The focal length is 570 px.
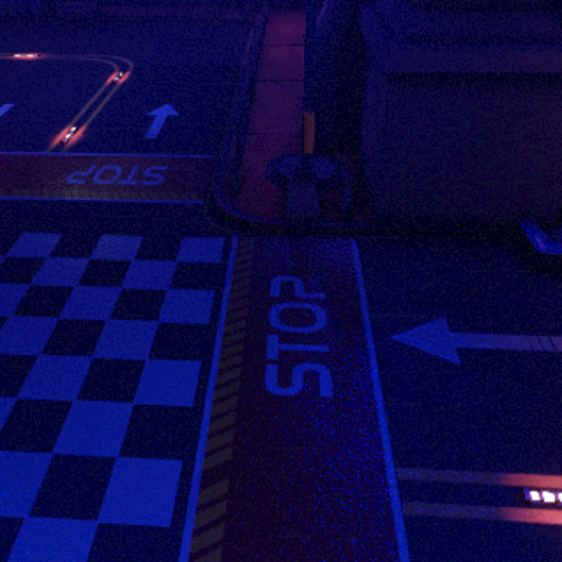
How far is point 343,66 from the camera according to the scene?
1432 cm

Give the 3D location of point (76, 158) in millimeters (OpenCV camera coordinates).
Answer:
(-5808, -3520, 15406)

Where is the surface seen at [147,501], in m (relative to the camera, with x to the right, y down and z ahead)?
(-1.74, 2.77, 7.62)

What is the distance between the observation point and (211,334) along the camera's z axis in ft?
32.8

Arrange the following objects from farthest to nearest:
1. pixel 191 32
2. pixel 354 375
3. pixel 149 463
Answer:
pixel 191 32 → pixel 354 375 → pixel 149 463

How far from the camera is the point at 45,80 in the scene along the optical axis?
20.8m

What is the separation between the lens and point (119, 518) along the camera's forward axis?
7423 millimetres

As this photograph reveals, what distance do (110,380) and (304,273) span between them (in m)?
4.32

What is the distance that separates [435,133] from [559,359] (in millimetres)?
4695

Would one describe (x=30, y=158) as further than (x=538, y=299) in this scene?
Yes

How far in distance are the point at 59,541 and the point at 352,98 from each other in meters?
12.1

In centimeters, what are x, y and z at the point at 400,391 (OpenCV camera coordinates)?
(181, 164, 916)

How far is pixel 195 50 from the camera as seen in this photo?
79.3ft

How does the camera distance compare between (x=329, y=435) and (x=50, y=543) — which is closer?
(x=50, y=543)

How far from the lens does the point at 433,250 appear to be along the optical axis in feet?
40.0

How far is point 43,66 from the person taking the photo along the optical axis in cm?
2219

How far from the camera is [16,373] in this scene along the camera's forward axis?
919 cm

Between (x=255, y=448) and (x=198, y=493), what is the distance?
1002 mm

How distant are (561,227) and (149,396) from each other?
9.40m

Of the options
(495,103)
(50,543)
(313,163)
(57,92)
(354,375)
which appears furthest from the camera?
(57,92)

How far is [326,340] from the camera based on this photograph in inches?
393

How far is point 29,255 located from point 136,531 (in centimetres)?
671

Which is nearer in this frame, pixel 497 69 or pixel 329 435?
pixel 329 435
